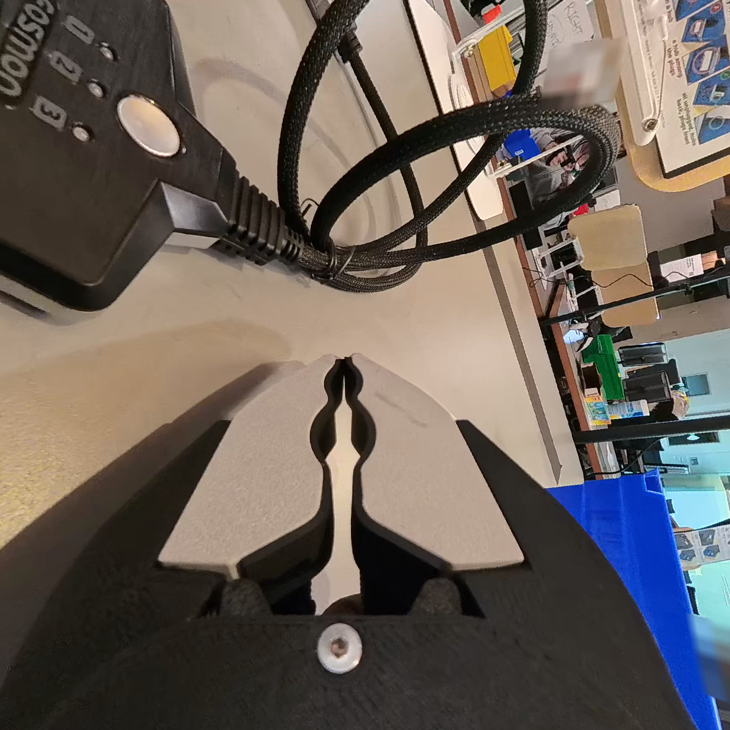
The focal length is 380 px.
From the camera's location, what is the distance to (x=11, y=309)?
82mm

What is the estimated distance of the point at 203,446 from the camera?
85 millimetres

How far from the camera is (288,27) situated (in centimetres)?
20.2

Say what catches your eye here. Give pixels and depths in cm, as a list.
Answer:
- black square switch box (40, 136): 7.8 cm
- round silver button (148, 126): 10.0 cm
- pale matte worktop (385, 313): 22.1 cm

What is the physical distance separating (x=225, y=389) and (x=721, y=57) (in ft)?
1.833

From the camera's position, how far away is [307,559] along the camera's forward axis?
7.0 cm

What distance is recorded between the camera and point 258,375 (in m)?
0.135

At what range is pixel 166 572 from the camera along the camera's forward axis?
6.0 centimetres

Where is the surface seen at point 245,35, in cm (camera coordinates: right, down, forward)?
(-5.3, -14.2, 17.3)

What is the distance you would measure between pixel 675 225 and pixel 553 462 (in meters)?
6.303

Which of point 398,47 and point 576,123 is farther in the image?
point 398,47

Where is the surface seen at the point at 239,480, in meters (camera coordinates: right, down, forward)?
(-0.026, 0.024, 0.077)

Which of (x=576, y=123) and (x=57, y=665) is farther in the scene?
(x=576, y=123)

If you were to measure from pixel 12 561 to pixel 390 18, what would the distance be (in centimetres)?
42.9

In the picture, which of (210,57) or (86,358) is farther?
(210,57)

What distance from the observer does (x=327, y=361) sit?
12.0cm

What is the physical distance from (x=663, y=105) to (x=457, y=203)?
0.800 feet

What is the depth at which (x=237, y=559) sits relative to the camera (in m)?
0.062
